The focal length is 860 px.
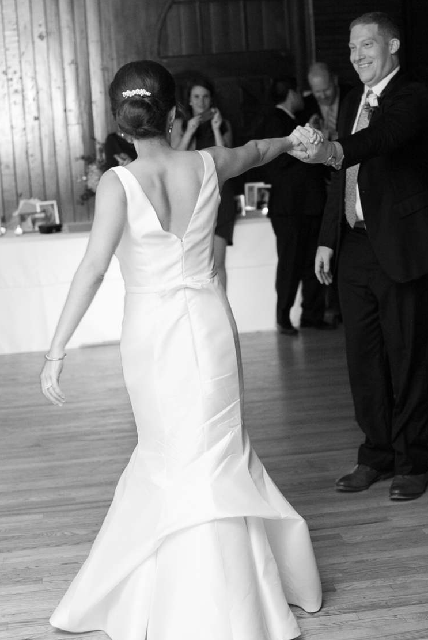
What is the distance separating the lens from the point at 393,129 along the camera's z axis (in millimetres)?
2965

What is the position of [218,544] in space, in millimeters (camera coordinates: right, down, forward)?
(10, 572, 2200)

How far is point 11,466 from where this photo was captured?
3.97m

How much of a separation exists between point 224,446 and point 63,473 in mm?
1746

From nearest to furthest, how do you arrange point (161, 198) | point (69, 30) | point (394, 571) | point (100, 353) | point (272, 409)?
point (161, 198), point (394, 571), point (272, 409), point (100, 353), point (69, 30)

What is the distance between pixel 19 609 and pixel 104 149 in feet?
18.5

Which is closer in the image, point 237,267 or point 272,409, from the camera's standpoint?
point 272,409

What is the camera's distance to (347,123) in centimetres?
341

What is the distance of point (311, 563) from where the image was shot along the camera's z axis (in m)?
2.47

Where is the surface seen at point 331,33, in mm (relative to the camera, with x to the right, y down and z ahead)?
(1126, -2746, 8194)

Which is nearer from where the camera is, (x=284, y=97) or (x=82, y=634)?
(x=82, y=634)

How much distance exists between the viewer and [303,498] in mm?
3382

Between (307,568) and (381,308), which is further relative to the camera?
(381,308)

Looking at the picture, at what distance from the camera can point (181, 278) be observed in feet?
7.37

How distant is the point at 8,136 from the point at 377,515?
6.28 m

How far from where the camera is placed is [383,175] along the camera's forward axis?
3166 mm

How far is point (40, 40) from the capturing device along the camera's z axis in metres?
8.18

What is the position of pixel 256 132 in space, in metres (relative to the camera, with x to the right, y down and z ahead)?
(0.38, -1.69, 7.75)

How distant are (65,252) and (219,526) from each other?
14.6 feet

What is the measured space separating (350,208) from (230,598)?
1.70 metres

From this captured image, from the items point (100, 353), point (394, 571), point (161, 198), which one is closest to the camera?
point (161, 198)

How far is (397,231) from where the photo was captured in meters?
3.15

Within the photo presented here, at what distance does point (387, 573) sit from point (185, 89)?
4254mm
